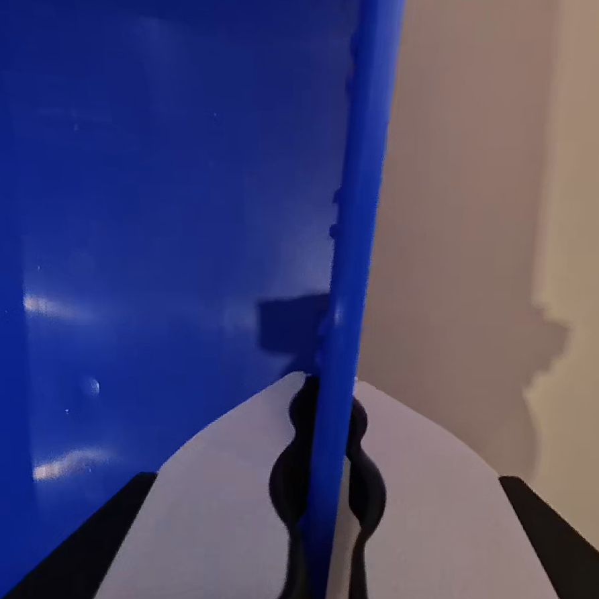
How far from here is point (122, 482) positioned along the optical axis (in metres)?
0.202

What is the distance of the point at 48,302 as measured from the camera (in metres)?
0.198

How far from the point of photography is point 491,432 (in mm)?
174

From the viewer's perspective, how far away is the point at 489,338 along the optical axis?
0.172 m

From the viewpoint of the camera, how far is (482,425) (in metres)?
0.175

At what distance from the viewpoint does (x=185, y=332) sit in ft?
0.622

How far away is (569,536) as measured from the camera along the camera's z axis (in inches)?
2.90

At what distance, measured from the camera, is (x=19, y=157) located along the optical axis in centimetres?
19.3

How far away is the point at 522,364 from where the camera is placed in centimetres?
17.0
